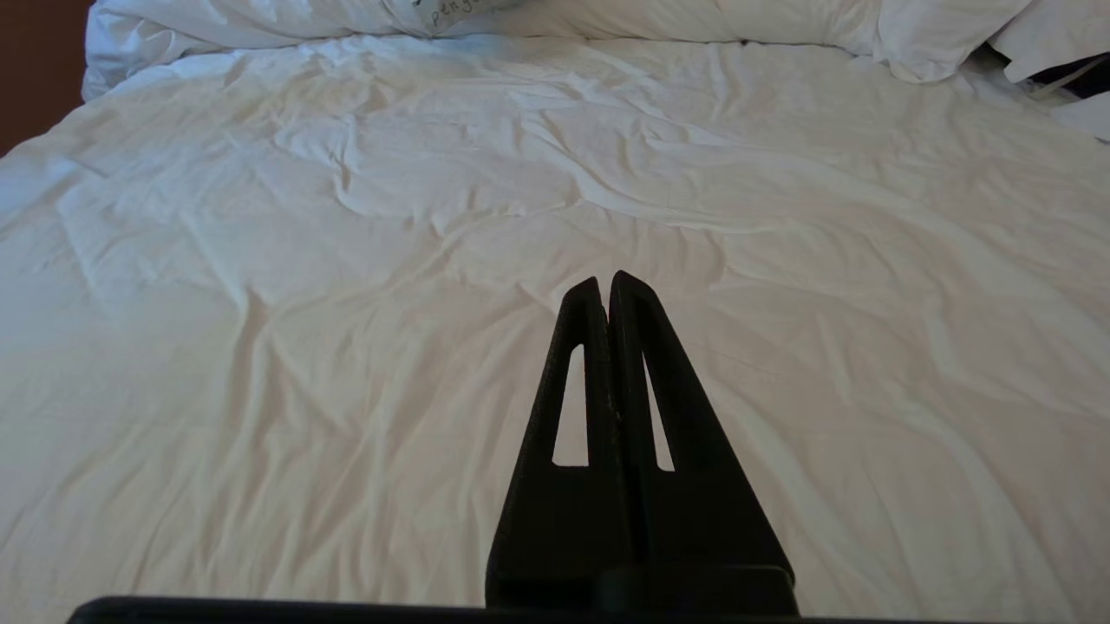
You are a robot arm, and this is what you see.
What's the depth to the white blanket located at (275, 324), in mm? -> 518 mm
